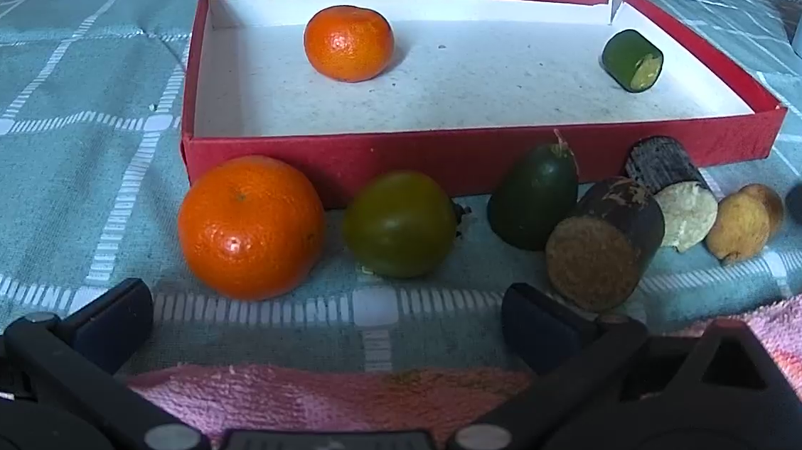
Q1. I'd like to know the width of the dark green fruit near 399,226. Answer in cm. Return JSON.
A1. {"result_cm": 3.4}

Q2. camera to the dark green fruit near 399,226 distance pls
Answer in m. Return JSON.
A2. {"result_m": 0.154}

